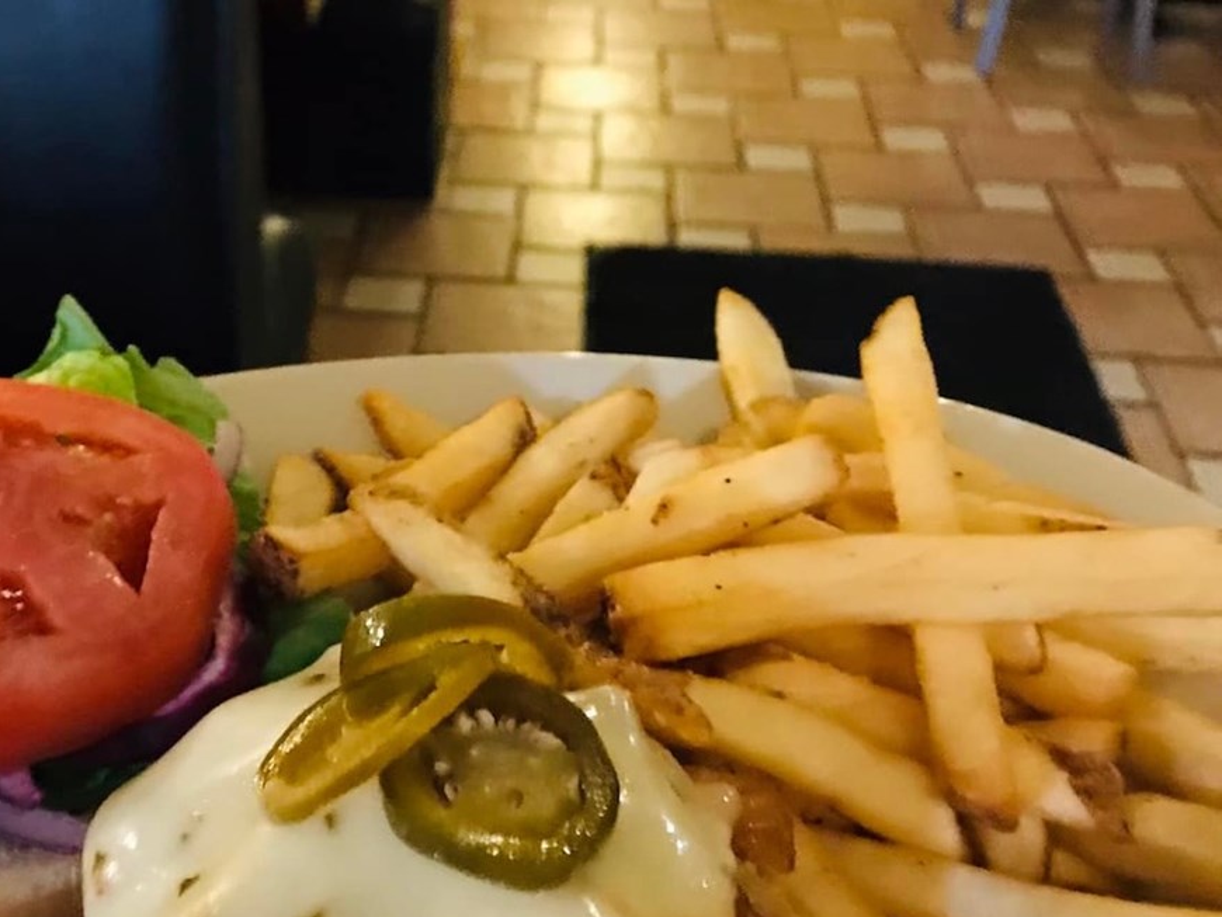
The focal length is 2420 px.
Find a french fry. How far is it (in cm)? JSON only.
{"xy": [936, 514], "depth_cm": 40.5}
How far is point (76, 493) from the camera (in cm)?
41.5
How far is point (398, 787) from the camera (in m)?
0.343
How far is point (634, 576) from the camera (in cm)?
41.1
